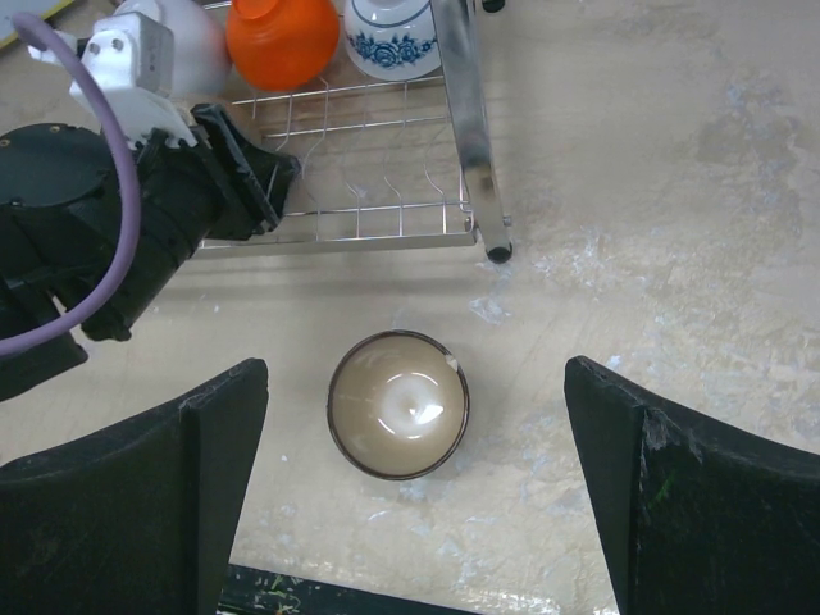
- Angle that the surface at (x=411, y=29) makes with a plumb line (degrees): 45
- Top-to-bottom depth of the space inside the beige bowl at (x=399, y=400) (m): 0.057
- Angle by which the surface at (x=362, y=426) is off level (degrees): 73
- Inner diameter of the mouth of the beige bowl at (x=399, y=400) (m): 0.103
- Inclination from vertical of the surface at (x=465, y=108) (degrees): 26
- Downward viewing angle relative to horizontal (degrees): 71
